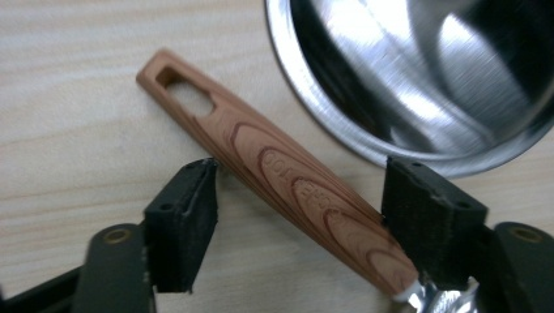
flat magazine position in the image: Not found
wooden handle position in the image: (275, 176)
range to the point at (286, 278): 11.8 cm
